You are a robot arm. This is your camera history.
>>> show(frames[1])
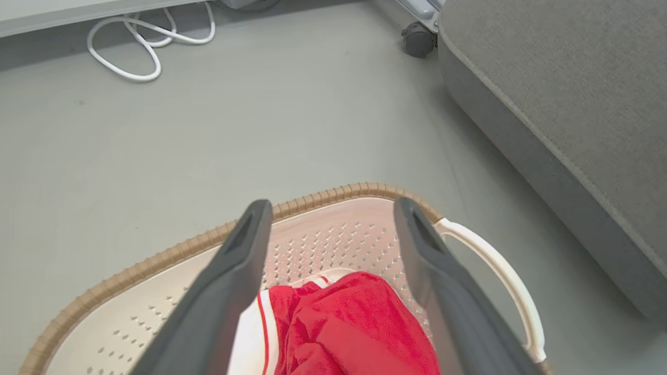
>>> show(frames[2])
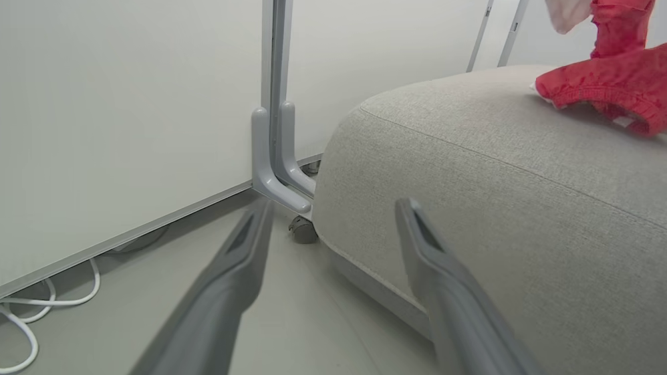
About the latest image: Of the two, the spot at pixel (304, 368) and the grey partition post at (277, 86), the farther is the grey partition post at (277, 86).
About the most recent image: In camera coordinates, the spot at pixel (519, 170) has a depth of 0.325 m.
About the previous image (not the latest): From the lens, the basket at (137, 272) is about 0.202 m away.
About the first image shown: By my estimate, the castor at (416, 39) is 0.598 m from the camera.
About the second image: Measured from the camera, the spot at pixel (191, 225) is 0.702 m away.
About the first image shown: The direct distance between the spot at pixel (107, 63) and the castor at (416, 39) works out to 0.512 m.
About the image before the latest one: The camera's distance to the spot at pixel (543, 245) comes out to 0.445 m.
